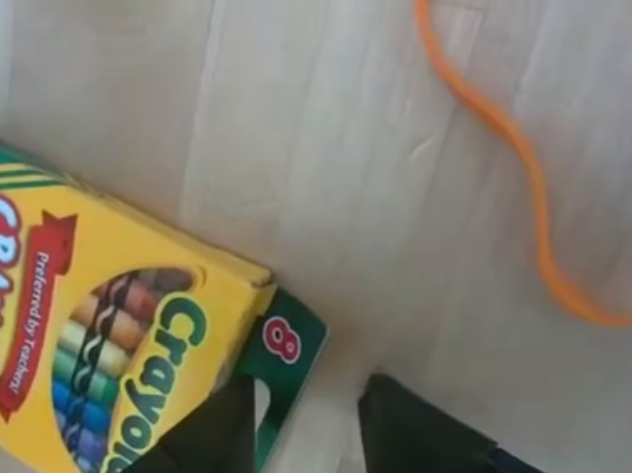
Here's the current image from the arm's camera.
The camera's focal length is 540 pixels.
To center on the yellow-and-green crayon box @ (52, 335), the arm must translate left.
